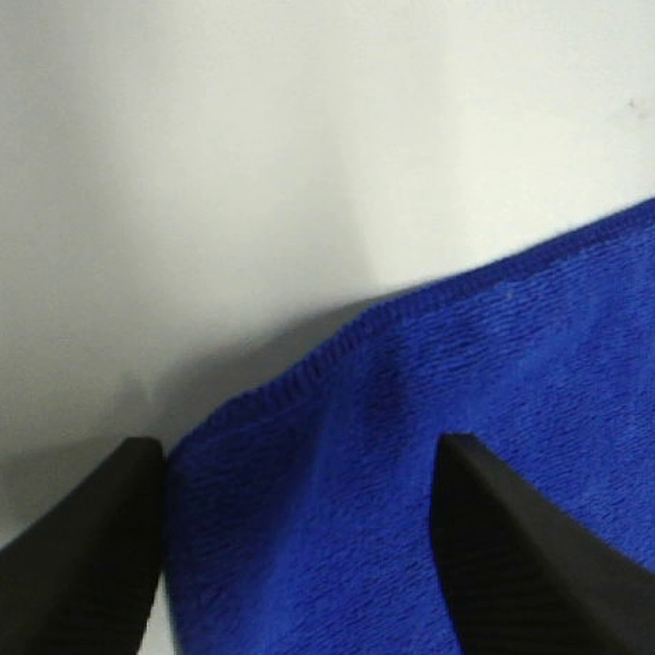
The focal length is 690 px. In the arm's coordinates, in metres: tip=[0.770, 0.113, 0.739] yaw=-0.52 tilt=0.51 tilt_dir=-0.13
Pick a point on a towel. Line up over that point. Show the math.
Towel: pixel (589, 353)
Going straight down, the gripper lands at: (261, 462)
Gap right in the picture ≈ 0.093 m
Gap up in the picture ≈ 0.011 m
Picture right, in the arm's axes = (cos(yaw), sin(yaw)) = (cos(-0.52), sin(-0.52)) = (0.868, -0.497)
Picture up, in the arm's axes = (-sin(yaw), cos(yaw)) = (0.497, 0.868)
Move = gap right × picture right + gap up × picture up = 0.093 × (0.868, -0.497) + 0.011 × (0.497, 0.868) = (0.086, -0.037) m
Target = tip + move = (0.770, 0.113) + (0.086, -0.037) = (0.856, 0.076) m
Distance to move = √(0.086² + (-0.037)²) = 0.094 m
Lined up already (within 0.02 m)? 0.094 ≥ 0.02, so no
